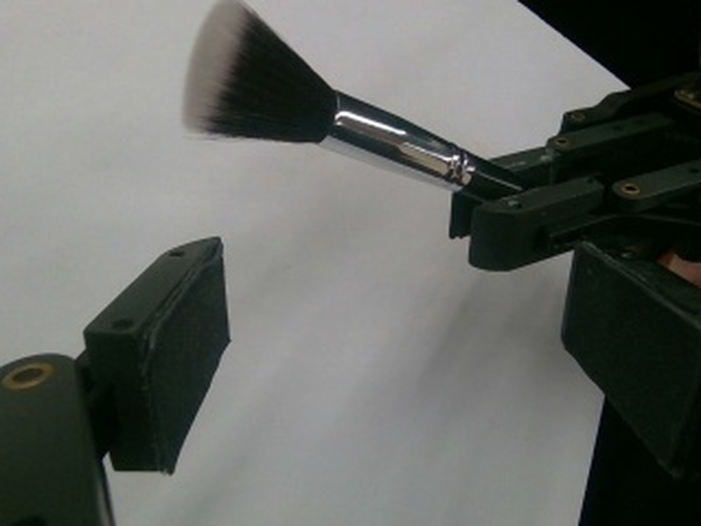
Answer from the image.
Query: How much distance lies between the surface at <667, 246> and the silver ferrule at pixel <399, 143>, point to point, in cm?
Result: I get 9.2 centimetres.
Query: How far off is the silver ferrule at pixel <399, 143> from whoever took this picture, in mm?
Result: Looks like 122 millimetres.
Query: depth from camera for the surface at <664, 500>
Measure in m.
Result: The depth is 0.231 metres.
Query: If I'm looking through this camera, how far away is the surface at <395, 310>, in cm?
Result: Maybe 23.2 centimetres.
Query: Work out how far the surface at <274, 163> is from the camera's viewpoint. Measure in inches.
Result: Roughly 9.7 inches from the viewpoint.
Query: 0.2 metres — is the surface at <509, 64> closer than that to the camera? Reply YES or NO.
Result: NO
